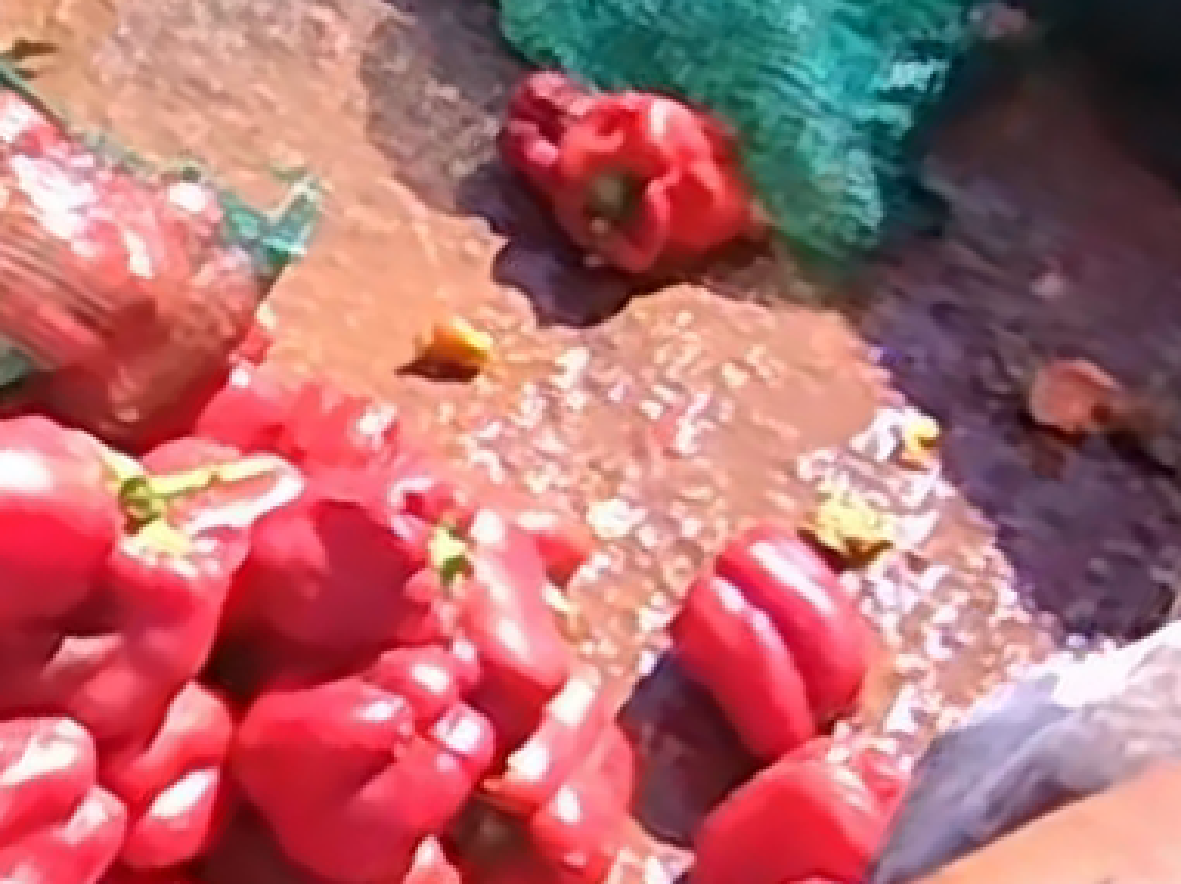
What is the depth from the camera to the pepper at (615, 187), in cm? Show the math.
Opposite edges: (501, 155), (758, 209)
Real size parallel to the image plane: about 14.1 cm
Size in pixels = sqrt((758 - 501)^2 + (209 - 155)^2) = 263 px
Focal length: about 2240 px
Distance from the camera = focal length * real size / size in pixels = 2240 * 14.1 / 263 = 120.1 cm
